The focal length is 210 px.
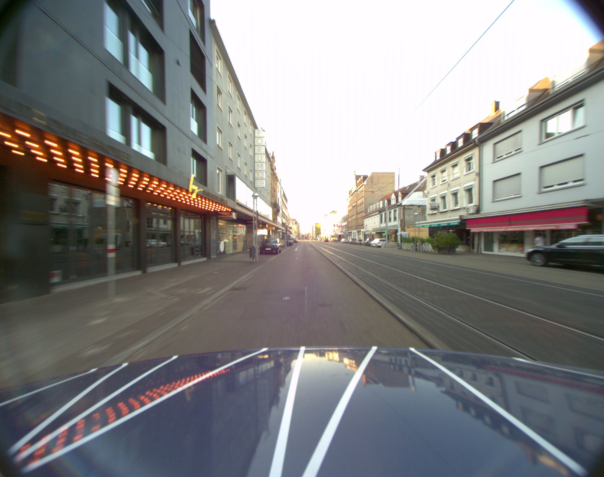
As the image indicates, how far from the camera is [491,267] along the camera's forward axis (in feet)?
37.9

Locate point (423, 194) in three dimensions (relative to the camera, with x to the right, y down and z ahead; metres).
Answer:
(20.71, -7.96, 36.57)

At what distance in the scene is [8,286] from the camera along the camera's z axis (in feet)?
15.4

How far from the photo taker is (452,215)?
23.6 m

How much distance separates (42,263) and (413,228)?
116 ft

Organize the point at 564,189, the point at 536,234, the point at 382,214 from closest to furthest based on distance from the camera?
the point at 564,189 < the point at 536,234 < the point at 382,214

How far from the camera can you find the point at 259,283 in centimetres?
801

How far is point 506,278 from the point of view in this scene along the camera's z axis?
26.5 feet

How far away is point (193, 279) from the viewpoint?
8.52 metres

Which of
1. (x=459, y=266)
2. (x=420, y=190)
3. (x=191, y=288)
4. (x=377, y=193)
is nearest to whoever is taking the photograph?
(x=191, y=288)

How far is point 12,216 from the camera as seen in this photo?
472 centimetres

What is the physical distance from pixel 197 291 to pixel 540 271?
15.3 meters

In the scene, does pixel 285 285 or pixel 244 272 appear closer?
pixel 285 285

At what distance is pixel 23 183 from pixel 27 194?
0.84 feet

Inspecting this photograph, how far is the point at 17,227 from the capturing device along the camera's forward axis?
4842 millimetres

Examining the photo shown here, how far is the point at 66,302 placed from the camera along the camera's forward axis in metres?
5.37

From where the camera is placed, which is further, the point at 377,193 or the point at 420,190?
the point at 377,193

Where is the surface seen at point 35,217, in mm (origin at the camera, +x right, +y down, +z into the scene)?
(-6461, -565, 5123)

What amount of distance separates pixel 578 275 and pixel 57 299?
18.9 m

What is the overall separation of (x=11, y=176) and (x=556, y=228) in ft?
75.3

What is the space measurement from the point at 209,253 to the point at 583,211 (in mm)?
21854

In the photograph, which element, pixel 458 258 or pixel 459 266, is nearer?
pixel 459 266

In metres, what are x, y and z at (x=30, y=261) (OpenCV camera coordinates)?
(-6.51, 0.49, 5.07)
